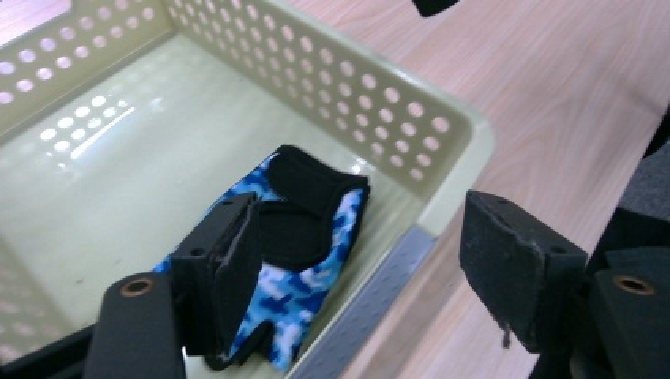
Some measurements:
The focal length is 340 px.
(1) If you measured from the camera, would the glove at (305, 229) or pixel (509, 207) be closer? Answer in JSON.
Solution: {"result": "pixel (509, 207)"}
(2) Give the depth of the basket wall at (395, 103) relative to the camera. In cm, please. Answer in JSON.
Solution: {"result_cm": 18.4}
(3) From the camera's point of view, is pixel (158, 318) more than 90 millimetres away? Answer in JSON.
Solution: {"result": false}
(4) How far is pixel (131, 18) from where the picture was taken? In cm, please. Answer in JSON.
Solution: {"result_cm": 27.3}
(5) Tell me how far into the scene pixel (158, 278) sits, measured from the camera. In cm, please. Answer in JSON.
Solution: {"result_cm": 6.9}
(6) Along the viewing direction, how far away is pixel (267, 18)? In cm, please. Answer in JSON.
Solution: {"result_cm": 20.4}
